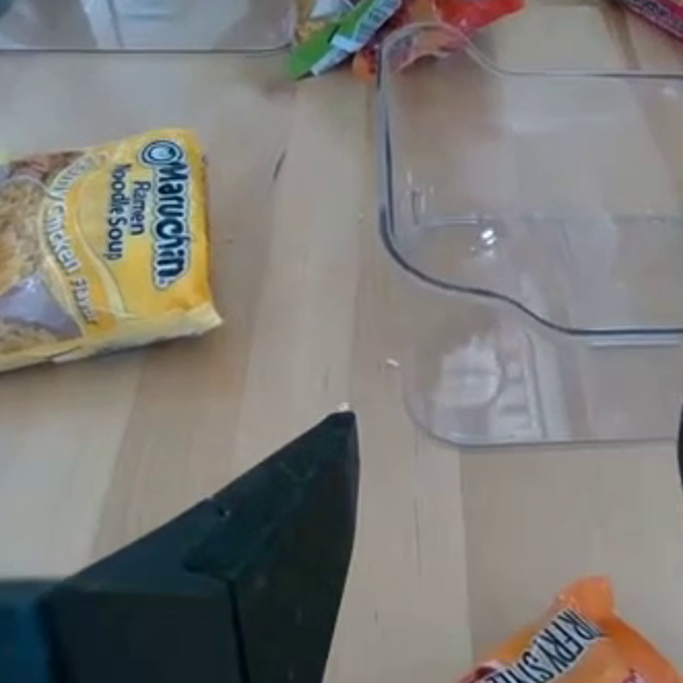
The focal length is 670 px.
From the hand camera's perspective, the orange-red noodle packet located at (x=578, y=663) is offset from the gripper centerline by 10 centimetres down.
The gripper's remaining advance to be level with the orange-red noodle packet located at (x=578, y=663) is 5 centimetres.
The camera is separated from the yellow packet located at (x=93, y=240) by 30 centimetres.
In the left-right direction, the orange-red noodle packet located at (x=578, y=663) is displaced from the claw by 3 centimetres right.
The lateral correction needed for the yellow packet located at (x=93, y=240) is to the left.
